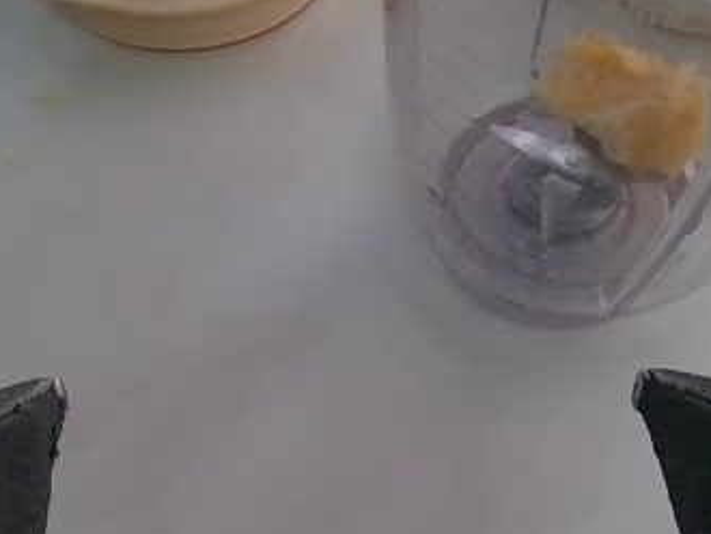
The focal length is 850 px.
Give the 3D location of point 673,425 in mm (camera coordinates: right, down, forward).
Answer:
(35, 17, 95)

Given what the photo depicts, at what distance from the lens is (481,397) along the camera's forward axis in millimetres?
244

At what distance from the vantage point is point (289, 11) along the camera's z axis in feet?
1.10

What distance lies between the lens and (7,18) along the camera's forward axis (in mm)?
338

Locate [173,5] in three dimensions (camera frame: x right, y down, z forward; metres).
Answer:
(-0.067, -0.095, 0.313)

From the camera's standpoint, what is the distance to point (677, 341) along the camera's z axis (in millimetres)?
256

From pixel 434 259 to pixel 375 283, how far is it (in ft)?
0.07

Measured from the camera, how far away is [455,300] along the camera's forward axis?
0.26 m

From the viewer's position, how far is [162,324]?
0.26 m

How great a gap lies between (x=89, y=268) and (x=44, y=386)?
0.19 m

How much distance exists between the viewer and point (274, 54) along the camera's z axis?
0.33 meters

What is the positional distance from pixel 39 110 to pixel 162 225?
0.07 metres

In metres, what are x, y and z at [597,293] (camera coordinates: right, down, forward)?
(0.071, 0.008, 0.258)

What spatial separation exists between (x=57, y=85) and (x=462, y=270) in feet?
0.55

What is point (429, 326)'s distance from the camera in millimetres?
258

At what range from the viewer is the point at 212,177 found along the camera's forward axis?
11.53 inches

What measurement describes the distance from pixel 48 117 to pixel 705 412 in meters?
0.27
